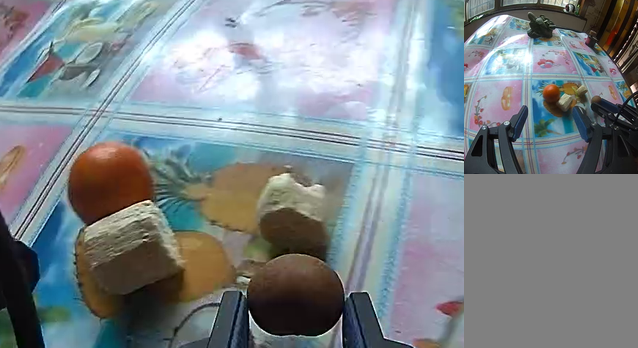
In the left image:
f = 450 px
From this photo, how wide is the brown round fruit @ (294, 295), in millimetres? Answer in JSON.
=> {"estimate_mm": 26}
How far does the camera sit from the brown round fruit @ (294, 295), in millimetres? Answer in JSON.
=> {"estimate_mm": 114}
